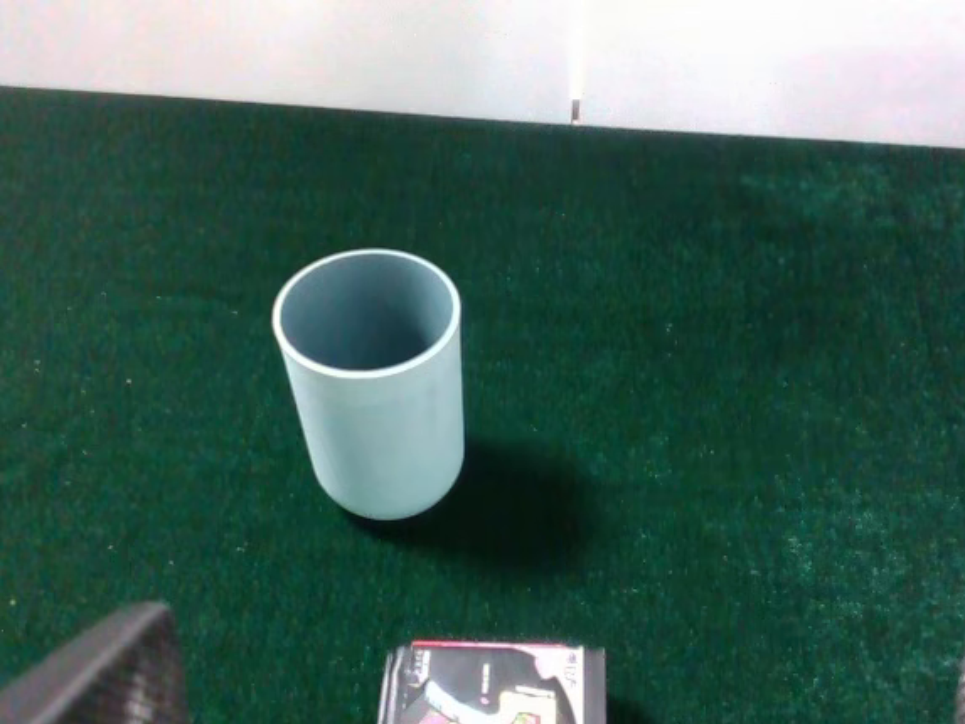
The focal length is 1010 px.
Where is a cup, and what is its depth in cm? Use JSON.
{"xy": [373, 404], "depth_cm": 38.0}
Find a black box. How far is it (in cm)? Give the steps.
Position in the image: (490, 714)
Edge pixels: (378, 718), (605, 718)
Span in the image = 605 − 378 = 227 px
True span ≈ 7.8 cm
Distance = focal length × true span ÷ span in the image = 1010 × 7.8 ÷ 227 = 34.7 cm
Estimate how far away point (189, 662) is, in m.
0.406
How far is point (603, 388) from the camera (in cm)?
50.6
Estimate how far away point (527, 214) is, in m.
0.599
